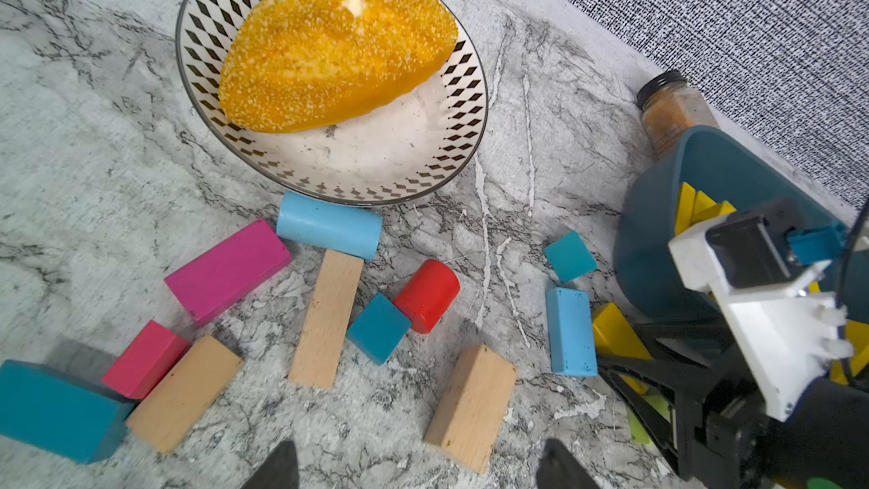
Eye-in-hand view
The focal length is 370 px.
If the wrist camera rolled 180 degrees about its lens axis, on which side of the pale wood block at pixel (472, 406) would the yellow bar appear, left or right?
left
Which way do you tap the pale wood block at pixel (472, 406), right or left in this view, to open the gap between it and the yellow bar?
left
